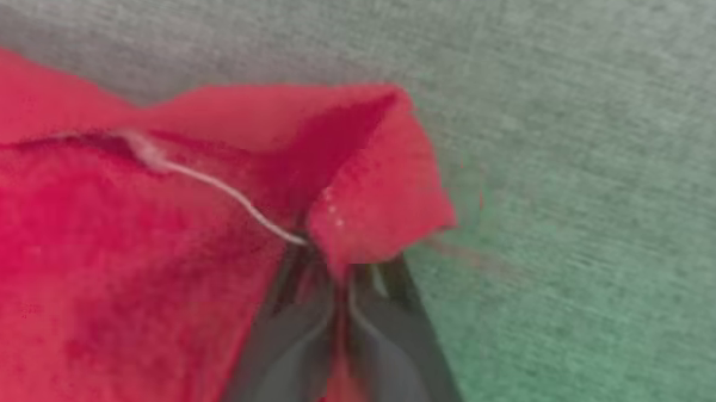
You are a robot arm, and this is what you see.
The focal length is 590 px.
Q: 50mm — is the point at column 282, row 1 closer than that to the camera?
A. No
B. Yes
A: A
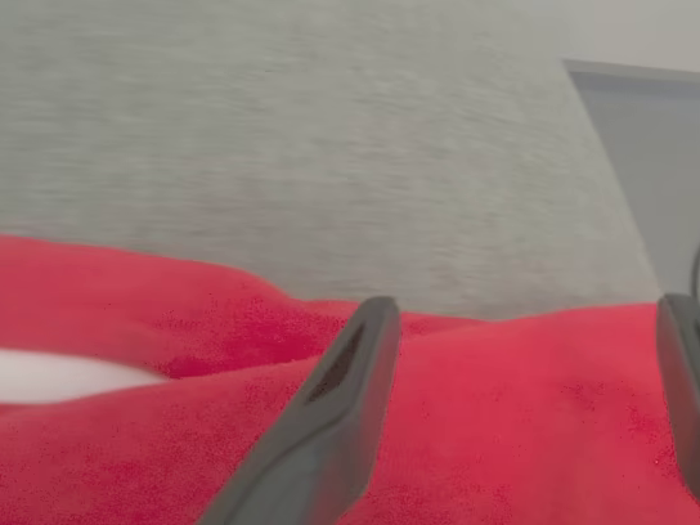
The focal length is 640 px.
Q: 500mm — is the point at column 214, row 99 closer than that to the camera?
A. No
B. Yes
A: B
